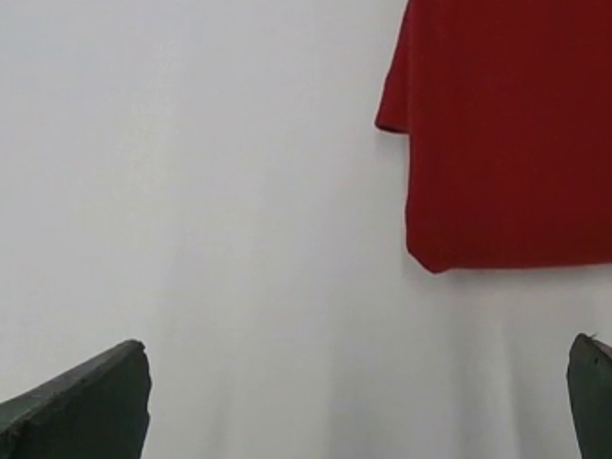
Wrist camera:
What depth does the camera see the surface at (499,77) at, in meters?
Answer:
0.227 m.
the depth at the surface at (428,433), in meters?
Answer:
0.210 m.
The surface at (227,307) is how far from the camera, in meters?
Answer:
0.250 m.
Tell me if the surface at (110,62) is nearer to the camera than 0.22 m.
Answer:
Nope.
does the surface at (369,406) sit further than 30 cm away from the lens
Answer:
Nope.
